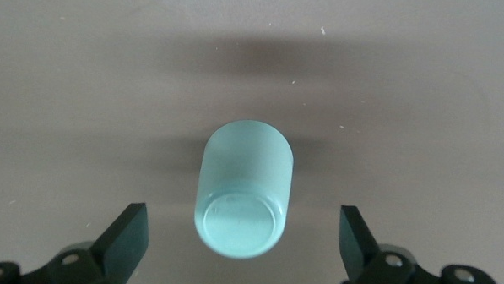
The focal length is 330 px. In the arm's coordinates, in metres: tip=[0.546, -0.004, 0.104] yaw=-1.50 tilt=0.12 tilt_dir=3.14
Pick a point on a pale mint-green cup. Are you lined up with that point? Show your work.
Pale mint-green cup: at (243, 199)
Going straight down, the gripper lands at: (250, 179)
Gap right in the image ≈ -0.005 m
Gap up in the image ≈ -0.008 m
Image right, in the arm's axes = (cos(yaw), sin(yaw)) = (cos(-1.50), sin(-1.50)) = (0.071, -0.997)
Image up, in the arm's axes = (-sin(yaw), cos(yaw)) = (0.997, 0.071)
Move = gap right × image right + gap up × image up = -0.005 × (0.071, -0.997) + (-0.008) × (0.997, 0.071) = (-0.008, 0.004) m
Target = tip + move = (0.546, -0.004) + (-0.008, 0.004) = (0.538, 0.000) m
Length of the move = √((-0.008)² + 0.004²) = 0.009 m
Lined up (within 0.02 m)? 0.009 < 0.02, so yes
